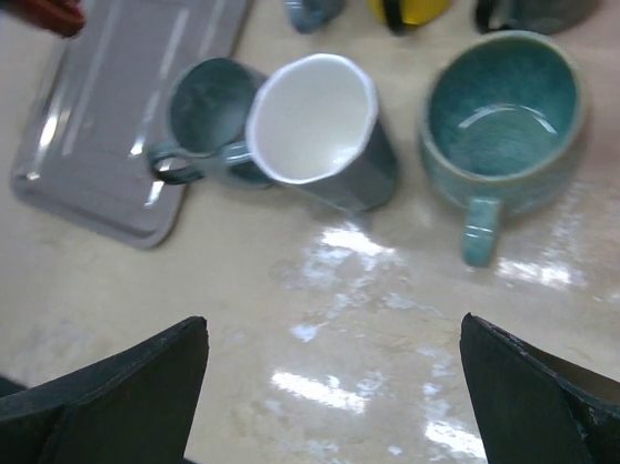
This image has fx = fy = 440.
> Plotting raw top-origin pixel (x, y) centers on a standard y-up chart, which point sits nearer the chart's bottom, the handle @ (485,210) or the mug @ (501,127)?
the mug
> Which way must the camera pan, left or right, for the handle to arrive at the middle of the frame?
right
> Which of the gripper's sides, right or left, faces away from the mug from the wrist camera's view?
left
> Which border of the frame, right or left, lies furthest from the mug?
left
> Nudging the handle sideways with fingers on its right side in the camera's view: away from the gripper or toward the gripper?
toward the gripper
